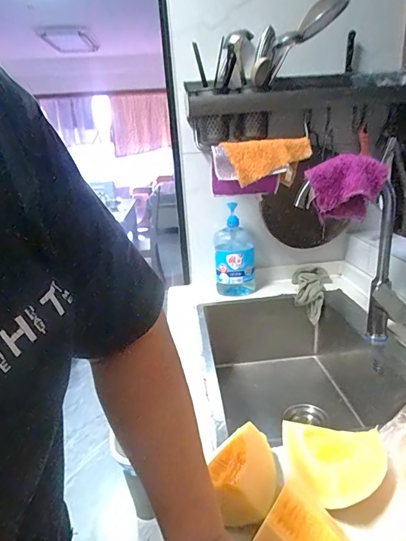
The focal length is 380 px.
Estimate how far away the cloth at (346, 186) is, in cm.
76.8
